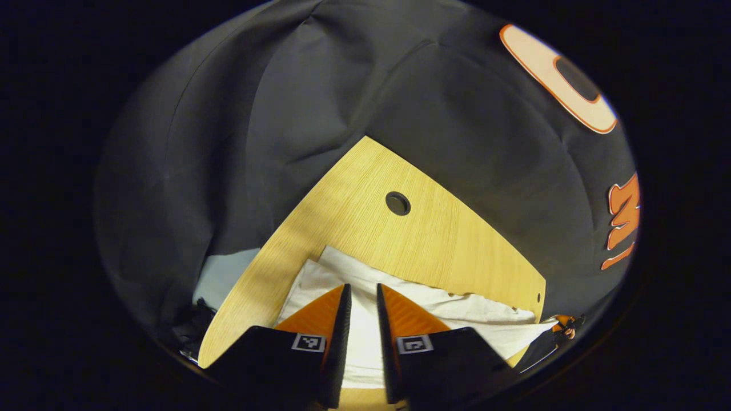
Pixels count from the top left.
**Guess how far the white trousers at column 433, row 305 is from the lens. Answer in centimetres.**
25.5 centimetres

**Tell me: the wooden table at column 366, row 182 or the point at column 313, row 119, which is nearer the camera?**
the point at column 313, row 119

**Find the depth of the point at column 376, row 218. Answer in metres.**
0.313 metres

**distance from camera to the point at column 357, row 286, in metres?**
0.230 metres

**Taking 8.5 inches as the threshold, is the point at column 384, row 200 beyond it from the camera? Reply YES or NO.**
YES

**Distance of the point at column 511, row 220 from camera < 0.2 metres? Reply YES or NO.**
NO

